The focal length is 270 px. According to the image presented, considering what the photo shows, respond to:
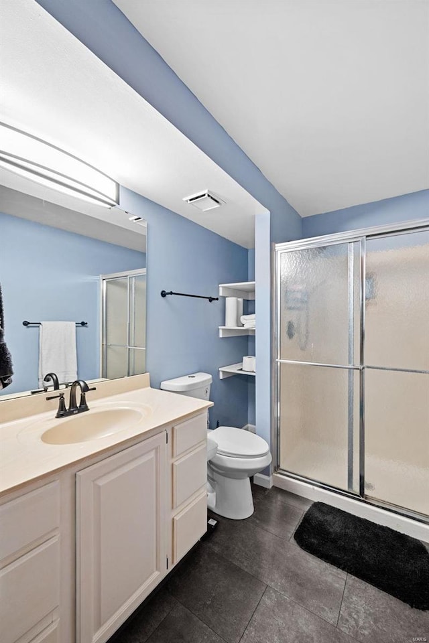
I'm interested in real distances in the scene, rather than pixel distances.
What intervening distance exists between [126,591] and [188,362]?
141cm

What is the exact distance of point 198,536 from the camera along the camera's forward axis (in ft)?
4.74

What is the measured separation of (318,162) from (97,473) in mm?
2224

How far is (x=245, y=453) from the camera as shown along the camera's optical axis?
1745 millimetres

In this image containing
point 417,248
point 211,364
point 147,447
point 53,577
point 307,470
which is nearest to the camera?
point 53,577

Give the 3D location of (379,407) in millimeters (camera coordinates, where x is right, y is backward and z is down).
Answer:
(1140, -1878, 594)

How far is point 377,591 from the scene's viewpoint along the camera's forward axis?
132 centimetres

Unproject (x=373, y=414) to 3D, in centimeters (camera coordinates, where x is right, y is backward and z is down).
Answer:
(111, -189, 65)

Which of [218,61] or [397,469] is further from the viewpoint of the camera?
[397,469]

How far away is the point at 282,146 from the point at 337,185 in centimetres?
74

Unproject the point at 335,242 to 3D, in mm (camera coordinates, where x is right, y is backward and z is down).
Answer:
(881, -1981, -573)

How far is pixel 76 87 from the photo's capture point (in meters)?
1.04

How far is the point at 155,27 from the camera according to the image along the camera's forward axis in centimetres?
104

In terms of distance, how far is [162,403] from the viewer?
152cm

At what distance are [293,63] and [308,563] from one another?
247cm

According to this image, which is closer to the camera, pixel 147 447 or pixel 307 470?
pixel 147 447

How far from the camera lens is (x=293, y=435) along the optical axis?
2.22 metres

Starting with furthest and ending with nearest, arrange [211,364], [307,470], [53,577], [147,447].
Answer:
[211,364] → [307,470] → [147,447] → [53,577]

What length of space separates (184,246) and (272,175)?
0.87 meters

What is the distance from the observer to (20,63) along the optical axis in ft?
3.12

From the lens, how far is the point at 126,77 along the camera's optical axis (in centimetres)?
102

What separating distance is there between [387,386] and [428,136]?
1572mm

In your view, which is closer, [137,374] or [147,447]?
[147,447]
